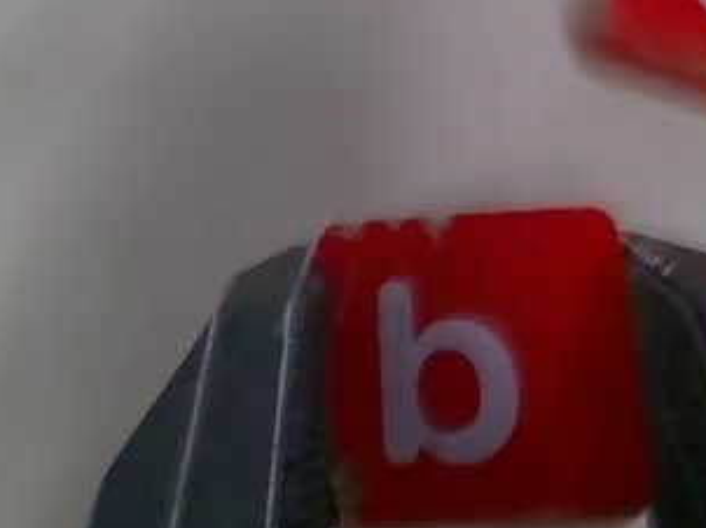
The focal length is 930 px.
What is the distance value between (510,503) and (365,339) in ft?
0.070

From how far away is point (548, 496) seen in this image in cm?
9.1

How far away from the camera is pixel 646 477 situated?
89 mm

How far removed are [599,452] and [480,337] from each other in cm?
1.6

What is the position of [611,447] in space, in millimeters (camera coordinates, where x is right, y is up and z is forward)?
(25, -18, 90)

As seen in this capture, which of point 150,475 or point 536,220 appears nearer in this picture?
point 150,475

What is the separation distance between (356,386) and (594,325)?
2.4 centimetres

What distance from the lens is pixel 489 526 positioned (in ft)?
0.303

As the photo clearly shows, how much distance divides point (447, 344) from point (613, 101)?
0.063 metres

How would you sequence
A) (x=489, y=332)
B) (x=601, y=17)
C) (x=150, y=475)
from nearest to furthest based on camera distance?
(x=150, y=475), (x=489, y=332), (x=601, y=17)

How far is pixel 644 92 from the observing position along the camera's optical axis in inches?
5.44

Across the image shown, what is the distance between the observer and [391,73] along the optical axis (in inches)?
5.46

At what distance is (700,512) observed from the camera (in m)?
0.073

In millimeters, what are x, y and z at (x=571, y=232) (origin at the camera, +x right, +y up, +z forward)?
(22, 3, 93)

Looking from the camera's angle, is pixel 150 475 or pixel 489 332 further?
pixel 489 332

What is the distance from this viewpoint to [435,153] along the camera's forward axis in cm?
13.5

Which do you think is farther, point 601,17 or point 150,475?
point 601,17

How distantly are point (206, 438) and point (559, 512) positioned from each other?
0.040m

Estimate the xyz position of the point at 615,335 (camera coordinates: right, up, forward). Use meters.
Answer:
(0.026, -0.007, 0.091)

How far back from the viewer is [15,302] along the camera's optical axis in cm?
12.5

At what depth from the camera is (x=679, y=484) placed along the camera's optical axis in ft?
0.260

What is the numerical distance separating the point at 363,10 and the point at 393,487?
0.079m

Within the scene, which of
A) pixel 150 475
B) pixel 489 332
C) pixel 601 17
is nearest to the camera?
pixel 150 475
